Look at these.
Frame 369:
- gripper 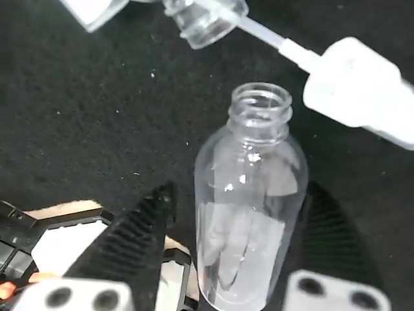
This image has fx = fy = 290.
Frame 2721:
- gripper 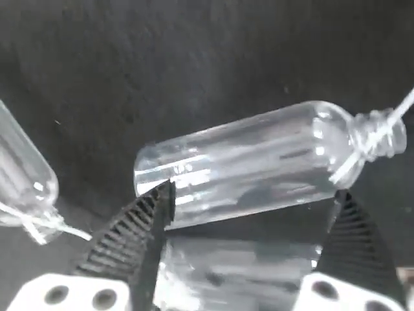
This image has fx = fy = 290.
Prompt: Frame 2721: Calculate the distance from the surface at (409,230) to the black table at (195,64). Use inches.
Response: I get 5.3 inches.

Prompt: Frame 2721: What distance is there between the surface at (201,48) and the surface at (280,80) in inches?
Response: 1.5 inches or so.

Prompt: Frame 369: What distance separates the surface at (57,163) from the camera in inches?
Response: 6.1 inches from the camera.

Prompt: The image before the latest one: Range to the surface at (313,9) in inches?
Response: Depth: 3.7 inches.

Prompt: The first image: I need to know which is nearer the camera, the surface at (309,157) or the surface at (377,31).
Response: The surface at (377,31).

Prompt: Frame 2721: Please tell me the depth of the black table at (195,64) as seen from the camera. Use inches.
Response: Depth: 5.5 inches.

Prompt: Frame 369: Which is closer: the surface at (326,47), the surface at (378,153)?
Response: The surface at (326,47) is nearer.

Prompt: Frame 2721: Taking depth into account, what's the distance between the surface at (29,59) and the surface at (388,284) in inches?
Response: Just about 7.4 inches.

